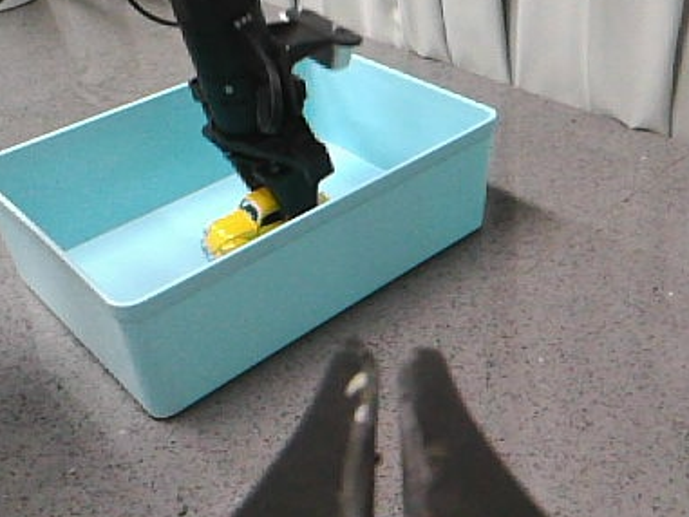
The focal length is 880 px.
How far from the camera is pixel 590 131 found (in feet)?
2.693

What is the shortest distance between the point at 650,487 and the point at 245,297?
0.258 meters

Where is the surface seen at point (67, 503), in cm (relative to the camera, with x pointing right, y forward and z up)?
(-15.5, 52.5, -13.6)

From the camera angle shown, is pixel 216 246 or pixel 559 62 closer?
pixel 216 246

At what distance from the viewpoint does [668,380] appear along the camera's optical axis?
559 millimetres

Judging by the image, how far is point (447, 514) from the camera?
0.257 feet

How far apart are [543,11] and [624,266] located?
1.010ft

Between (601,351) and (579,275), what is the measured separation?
0.268 ft

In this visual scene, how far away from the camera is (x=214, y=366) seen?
570 mm

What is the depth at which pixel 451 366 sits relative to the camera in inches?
23.02

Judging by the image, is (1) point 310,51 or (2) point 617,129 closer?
(1) point 310,51

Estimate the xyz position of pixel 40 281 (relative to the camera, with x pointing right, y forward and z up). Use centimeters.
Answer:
(-21.2, 63.6, -1.5)

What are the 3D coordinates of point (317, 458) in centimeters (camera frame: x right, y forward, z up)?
(-0.3, 8.7, -1.9)

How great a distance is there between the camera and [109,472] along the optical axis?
1.772 feet

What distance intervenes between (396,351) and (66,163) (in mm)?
300

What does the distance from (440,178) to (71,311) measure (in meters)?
0.268

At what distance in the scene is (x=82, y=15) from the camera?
118.4cm

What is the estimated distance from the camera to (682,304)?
0.615 metres

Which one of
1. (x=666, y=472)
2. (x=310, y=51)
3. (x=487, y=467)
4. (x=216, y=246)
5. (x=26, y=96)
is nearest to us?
(x=487, y=467)

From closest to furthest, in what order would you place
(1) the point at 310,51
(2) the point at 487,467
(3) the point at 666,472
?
(2) the point at 487,467 → (3) the point at 666,472 → (1) the point at 310,51

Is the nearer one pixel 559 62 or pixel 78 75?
pixel 559 62

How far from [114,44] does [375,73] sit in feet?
1.591

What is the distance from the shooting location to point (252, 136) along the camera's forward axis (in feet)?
1.979
